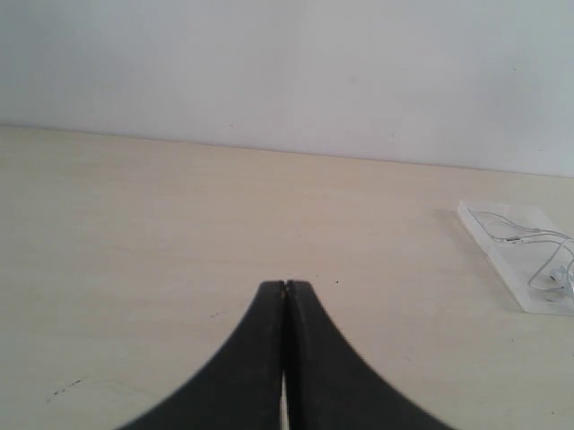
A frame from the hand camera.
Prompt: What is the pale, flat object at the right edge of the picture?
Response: A white tray or panel

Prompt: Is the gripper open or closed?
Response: Closed

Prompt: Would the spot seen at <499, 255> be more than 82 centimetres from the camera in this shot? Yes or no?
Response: no

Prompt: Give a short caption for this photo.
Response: Gripper over a mostly empty wooden table

